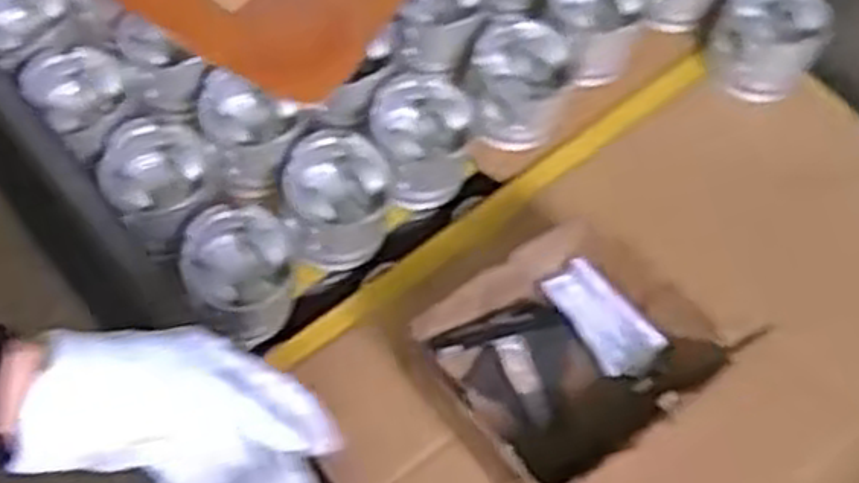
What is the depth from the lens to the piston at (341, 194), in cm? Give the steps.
Opposite edges: (336, 130), (336, 275)
Physical size across the view ≈ 12.4 cm
Size in pixels = 275 − 130 = 145 px
Focal length ≈ 1080 px
Distance from the camera = focal length × physical size ÷ size in pixels = 1080 × 12.4 ÷ 145 = 92.4 cm
